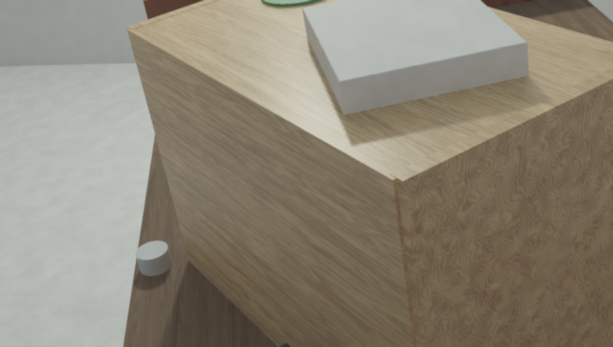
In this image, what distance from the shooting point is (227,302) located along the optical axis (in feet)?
3.64

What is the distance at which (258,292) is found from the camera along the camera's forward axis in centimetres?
100.5

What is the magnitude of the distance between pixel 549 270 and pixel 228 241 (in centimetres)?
39.1

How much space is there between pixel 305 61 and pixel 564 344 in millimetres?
361

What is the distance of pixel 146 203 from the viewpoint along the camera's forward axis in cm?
135.7

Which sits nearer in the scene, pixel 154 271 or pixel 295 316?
pixel 295 316

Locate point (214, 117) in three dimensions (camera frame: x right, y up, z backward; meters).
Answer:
(-0.094, 0.057, -0.909)

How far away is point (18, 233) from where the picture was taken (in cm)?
277.0

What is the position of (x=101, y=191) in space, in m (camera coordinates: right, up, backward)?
(-0.668, -0.060, -2.919)

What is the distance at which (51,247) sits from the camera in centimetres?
266.3

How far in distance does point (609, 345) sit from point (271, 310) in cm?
35.4

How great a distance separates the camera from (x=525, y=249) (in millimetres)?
748

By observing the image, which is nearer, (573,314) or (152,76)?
(573,314)

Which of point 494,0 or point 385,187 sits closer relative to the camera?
point 385,187

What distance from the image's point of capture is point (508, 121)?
2.287 feet

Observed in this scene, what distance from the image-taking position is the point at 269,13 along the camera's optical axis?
1011 millimetres

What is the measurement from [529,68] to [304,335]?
1.180ft
